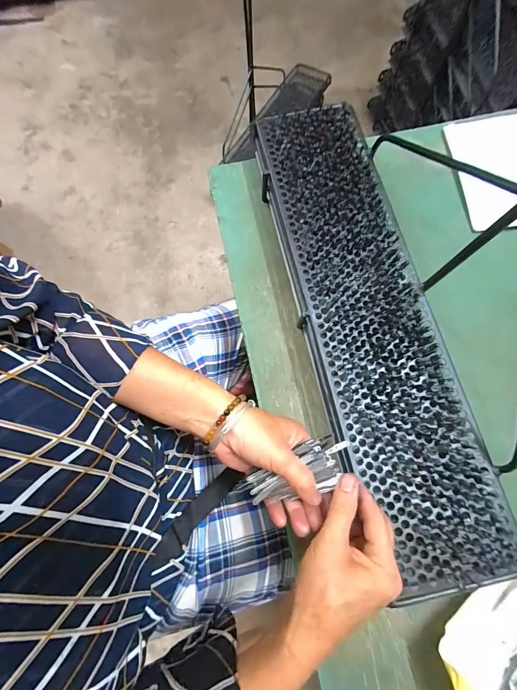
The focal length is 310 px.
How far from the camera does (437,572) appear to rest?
30.2cm

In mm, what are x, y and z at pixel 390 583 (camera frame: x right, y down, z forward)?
(97, 176, 234)

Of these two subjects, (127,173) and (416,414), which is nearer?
(416,414)

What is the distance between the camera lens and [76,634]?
18.9 cm

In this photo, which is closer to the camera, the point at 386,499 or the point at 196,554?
the point at 386,499

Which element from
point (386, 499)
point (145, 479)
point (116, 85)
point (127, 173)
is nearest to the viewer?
point (145, 479)

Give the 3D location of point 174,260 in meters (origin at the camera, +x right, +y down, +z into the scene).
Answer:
(-0.310, -0.311, 1.146)

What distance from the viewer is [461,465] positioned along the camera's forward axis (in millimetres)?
328

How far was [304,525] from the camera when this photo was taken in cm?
28.1

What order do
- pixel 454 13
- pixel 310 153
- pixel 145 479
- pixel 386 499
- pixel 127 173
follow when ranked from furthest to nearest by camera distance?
pixel 127 173 > pixel 454 13 > pixel 310 153 > pixel 386 499 > pixel 145 479

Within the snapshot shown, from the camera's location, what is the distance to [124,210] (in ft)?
4.07

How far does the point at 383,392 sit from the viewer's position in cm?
34.8

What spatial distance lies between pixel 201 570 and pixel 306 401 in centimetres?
24.0

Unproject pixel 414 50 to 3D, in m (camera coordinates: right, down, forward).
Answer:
(0.525, -0.992, 1.074)

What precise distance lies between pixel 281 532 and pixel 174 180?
1311mm

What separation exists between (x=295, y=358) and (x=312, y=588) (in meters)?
0.26

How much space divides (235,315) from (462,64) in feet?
3.35

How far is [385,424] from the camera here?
341 millimetres

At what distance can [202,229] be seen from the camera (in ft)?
3.87

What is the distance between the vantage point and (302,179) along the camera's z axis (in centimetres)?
41.2

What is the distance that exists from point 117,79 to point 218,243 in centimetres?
102.1

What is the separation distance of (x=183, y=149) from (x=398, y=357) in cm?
130.6

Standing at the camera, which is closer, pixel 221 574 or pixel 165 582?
pixel 165 582
